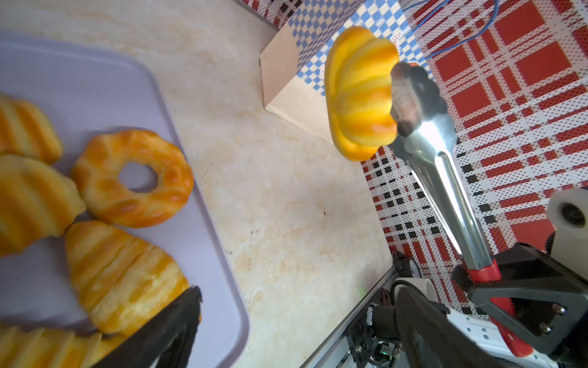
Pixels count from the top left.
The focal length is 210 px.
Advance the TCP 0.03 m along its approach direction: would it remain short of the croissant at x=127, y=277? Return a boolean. True
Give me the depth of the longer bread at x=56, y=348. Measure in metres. 0.144
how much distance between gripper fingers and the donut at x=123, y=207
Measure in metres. 0.202
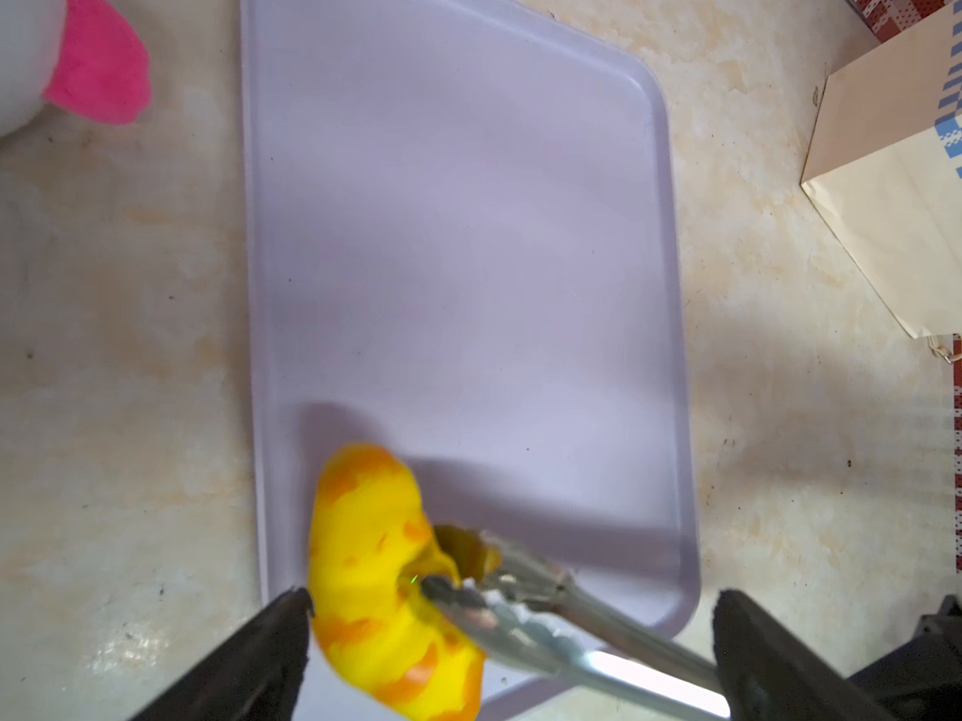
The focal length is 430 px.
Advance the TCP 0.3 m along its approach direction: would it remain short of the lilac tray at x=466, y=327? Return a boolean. False
